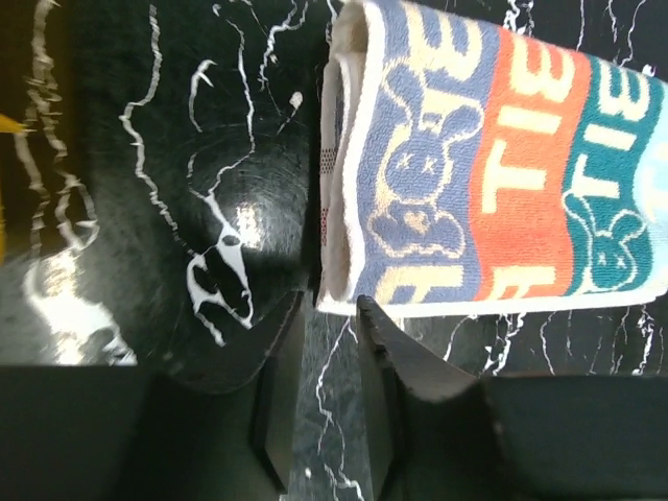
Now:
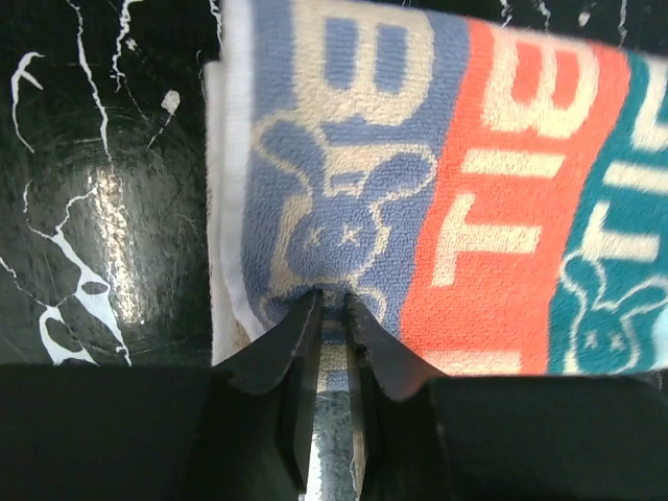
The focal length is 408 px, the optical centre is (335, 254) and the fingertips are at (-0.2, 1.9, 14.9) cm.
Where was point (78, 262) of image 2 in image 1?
[222, 219]
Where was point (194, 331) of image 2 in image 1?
[301, 278]
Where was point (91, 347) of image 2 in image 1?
[224, 290]
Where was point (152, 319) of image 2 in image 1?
[271, 269]
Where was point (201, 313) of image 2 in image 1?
[308, 264]
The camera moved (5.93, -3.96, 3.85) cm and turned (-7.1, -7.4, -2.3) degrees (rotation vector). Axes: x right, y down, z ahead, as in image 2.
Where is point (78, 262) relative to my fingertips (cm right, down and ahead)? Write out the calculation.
Match in image 1: (222, 219)
Lens distortion: small
Without the rotation = (222, 219) rotated by (7.1, 7.4, 2.3) degrees = (278, 165)
Parallax in x = 278 - 78 = 200 px
Pixels from centre = 278 - 335 = -57 px
Depth = (focal length * move right - pixels from centre * move ahead) / parallax = (408 * 5.93 - (-57) * 3.85) / 200 = (2419.44 - (-219.45)) / 200 = 2638.89 / 200 = 13.2 cm
Right of the camera = (x - centre x) * depth / focal length = (78 - 335) * 13.2 / 408 = -8.3 cm
Down from the camera = (y - centre y) * depth / focal length = (262 - 254) * 13.2 / 408 = 0.3 cm
From the fingertips = (right, down, depth) - fingertips = (-8.3, 0.3, 13.2) - (-0.2, 1.9, 14.9) = (-8.1, -1.6, -1.7) cm
Between the fingers? no
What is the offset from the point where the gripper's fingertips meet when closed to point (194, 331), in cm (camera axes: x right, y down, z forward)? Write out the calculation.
Match in image 1: (301, 278)
Lens distortion: small
Without the rotation = (301, 278) rotated by (7.1, 7.4, 2.3) degrees = (354, 227)
Parallax in x = 354 - 194 = 160 px
Pixels from centre = 354 - 335 = 19 px
Depth = (focal length * move right - pixels from centre * move ahead) / parallax = (408 * 5.93 - 19 * 3.85) / 160 = (2419.44 - 73.15) / 160 = 2346.29 / 160 = 14.7 cm
Right of the camera = (x - centre x) * depth / focal length = (194 - 335) * 14.7 / 408 = -5.1 cm
Down from the camera = (y - centre y) * depth / focal length = (331 - 254) * 14.7 / 408 = 2.8 cm
From the fingertips = (right, down, depth) - fingertips = (-5.1, 2.8, 14.7) - (-0.2, 1.9, 14.9) = (-4.9, 0.9, -0.2) cm
Between the fingers? maybe
